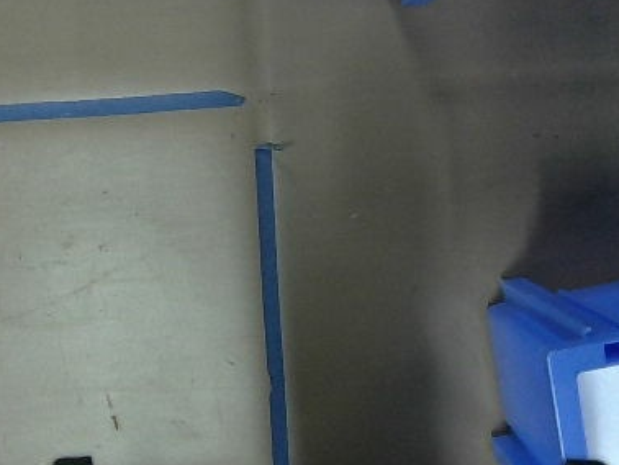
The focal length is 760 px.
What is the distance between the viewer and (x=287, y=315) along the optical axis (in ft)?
1.51

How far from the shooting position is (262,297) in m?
0.46

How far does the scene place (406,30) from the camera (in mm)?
441

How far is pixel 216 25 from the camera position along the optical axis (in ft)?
1.43

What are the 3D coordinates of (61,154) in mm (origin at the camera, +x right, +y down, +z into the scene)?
(-147, -46, 440)

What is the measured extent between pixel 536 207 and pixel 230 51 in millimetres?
202

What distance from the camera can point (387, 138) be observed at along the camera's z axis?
0.45 metres

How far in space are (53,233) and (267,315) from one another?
0.14 meters

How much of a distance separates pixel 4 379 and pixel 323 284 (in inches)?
8.11

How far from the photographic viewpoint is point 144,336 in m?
0.46

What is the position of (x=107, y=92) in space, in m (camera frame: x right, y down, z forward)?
(-0.118, -0.082, 0.437)

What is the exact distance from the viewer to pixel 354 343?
0.46 meters

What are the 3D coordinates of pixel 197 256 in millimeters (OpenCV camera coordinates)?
(-68, 14, 452)

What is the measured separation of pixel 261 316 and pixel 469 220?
0.14 meters

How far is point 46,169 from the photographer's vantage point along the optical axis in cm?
44.1

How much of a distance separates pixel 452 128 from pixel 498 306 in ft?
0.36

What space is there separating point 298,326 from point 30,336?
16.5cm

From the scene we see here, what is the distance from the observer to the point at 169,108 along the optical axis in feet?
1.44
